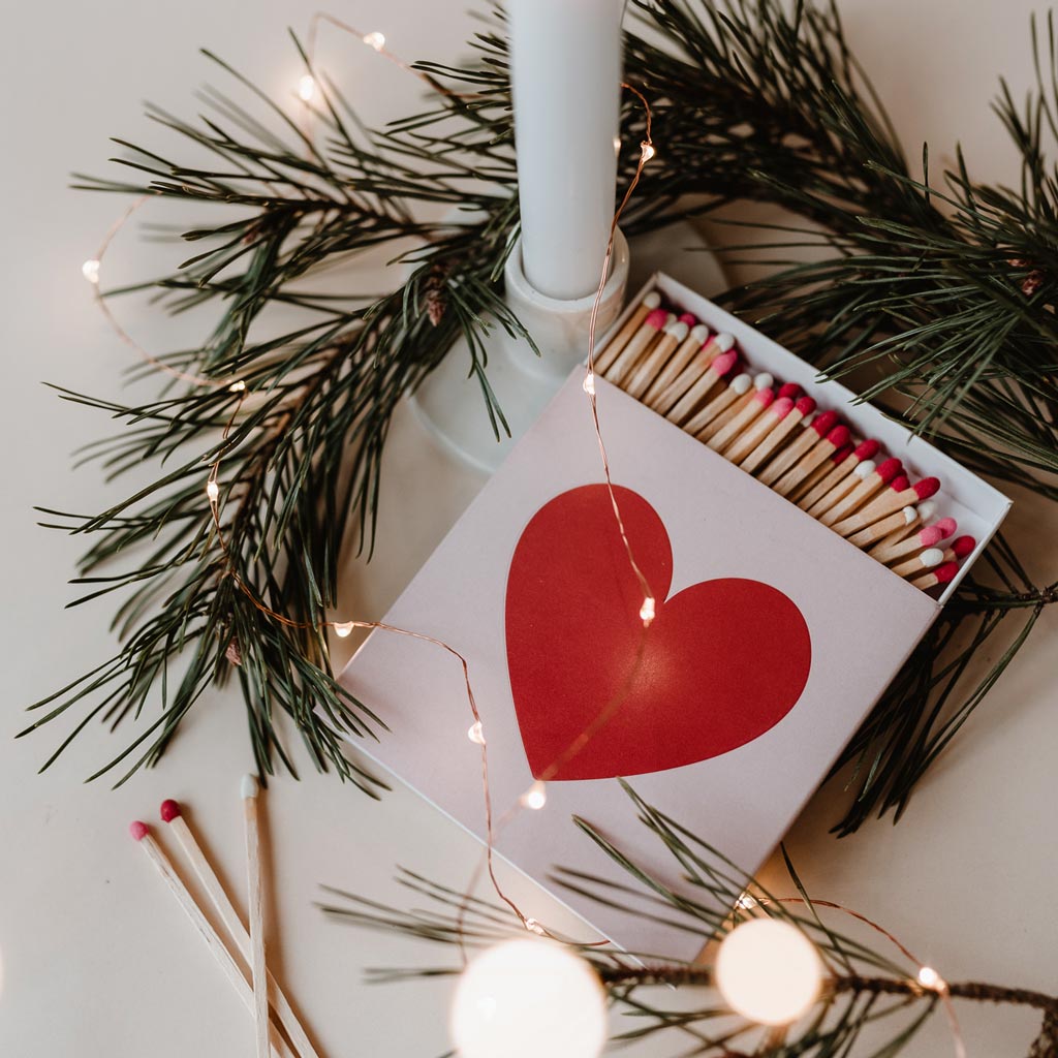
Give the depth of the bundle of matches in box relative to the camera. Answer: About 16.4 in
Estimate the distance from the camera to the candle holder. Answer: About 17.4 in
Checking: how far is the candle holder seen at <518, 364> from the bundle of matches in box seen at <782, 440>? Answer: About 2.9 in
